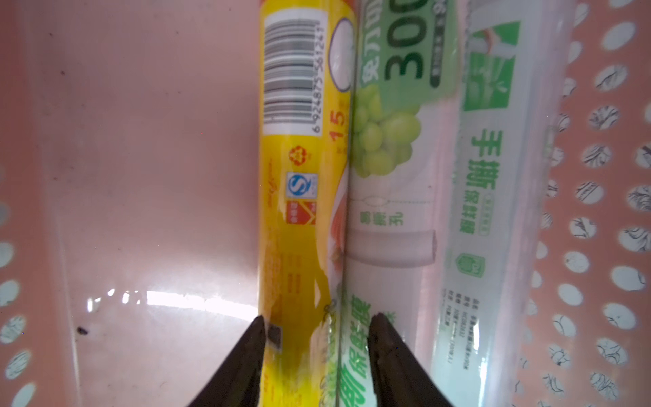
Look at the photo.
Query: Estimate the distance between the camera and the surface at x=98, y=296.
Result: About 116 millimetres
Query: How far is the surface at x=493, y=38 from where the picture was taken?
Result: About 94 millimetres
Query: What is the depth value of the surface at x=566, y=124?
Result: About 101 millimetres
